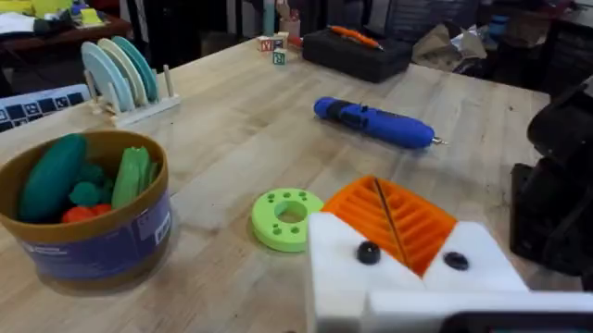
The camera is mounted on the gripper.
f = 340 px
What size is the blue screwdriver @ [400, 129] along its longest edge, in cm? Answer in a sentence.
From one end to the other, the blue screwdriver @ [400, 129] is roughly 23.0 cm.
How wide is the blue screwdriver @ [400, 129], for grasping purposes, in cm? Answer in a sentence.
The blue screwdriver @ [400, 129] is approximately 4.3 cm in width.
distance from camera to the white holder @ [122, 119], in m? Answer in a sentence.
From the viewpoint of this photo, the white holder @ [122, 119] is 0.544 m away.
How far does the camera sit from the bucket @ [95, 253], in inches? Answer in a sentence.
The z-distance from the camera to the bucket @ [95, 253] is 10.5 in.
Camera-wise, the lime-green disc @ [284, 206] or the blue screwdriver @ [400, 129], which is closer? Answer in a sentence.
Comparing how far the lime-green disc @ [284, 206] and the blue screwdriver @ [400, 129] are from the camera, the nearer is the lime-green disc.
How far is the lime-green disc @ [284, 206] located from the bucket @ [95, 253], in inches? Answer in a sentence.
The straight-line distance between the lime-green disc @ [284, 206] and the bucket @ [95, 253] is 7.9 in.
